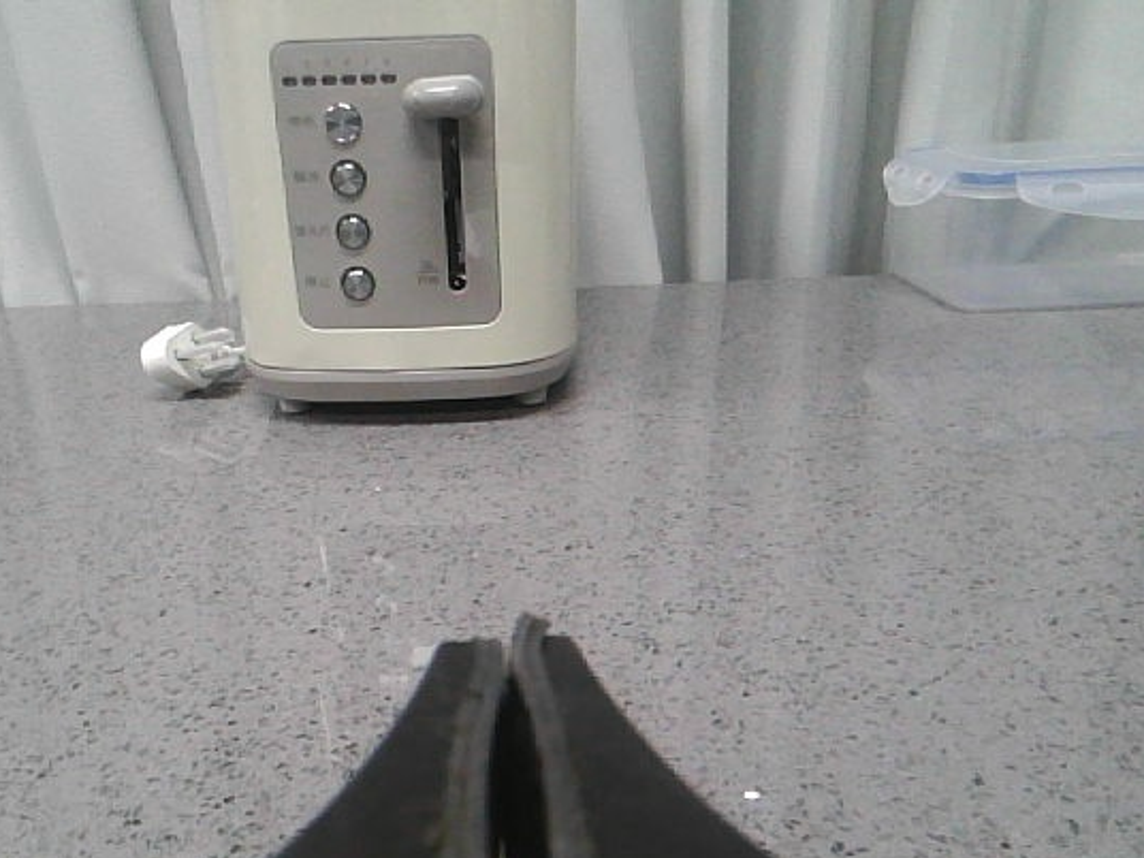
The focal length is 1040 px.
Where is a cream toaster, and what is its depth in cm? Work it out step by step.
Location: (410, 203)
Endpoints: (231, 205), (570, 205)
Apparent size = 570 − 231 = 339 px
Physical size ≈ 13.7 cm
Depth = focal length × physical size / apparent size = 1040 × 13.7 / 339 = 42.0 cm
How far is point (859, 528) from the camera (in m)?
0.346
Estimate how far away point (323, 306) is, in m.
0.427
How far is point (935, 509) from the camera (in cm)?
35.8
